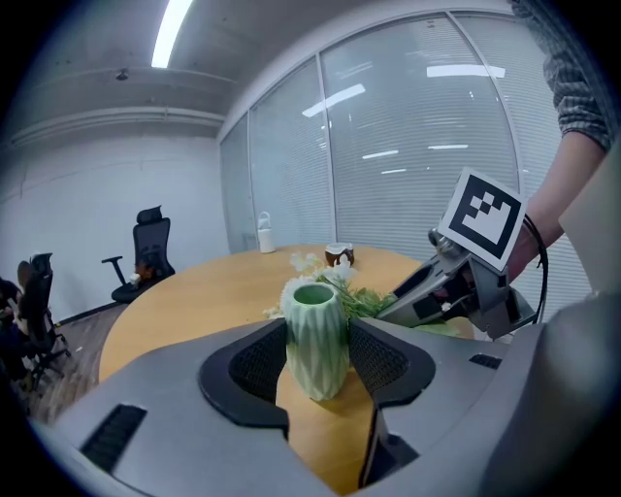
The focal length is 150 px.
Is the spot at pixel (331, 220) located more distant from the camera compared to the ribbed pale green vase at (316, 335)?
yep
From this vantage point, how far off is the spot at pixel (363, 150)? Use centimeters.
Somewhere near 76.8cm.
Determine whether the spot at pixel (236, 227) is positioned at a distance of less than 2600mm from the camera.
yep
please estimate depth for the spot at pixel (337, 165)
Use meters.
About 0.894m from the camera.
